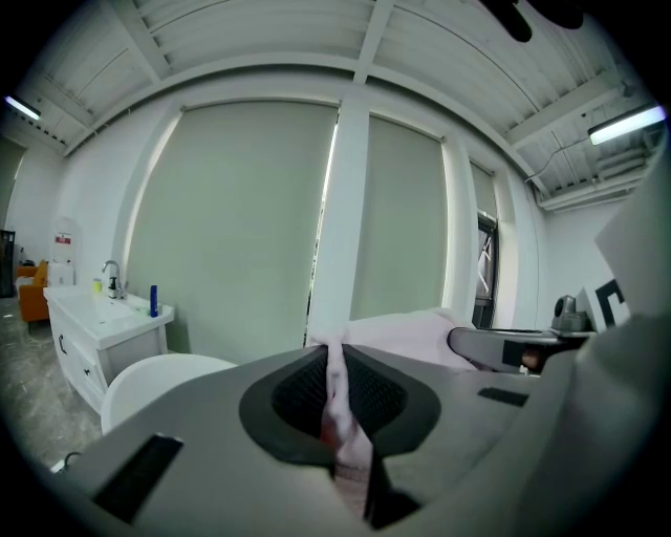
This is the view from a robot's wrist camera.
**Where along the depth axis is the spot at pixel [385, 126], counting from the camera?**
roughly 104.8 cm

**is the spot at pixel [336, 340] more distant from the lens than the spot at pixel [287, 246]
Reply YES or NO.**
NO

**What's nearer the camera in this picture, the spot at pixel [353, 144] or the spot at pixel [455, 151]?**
the spot at pixel [353, 144]

